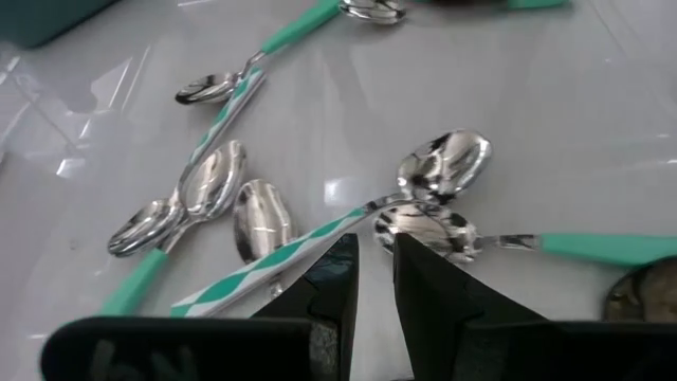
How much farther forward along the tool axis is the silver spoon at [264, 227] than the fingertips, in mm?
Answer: 83 millimeters
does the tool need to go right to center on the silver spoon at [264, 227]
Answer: no
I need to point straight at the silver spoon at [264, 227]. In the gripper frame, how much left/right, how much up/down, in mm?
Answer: 54 millimeters to the left, 30 millimeters down
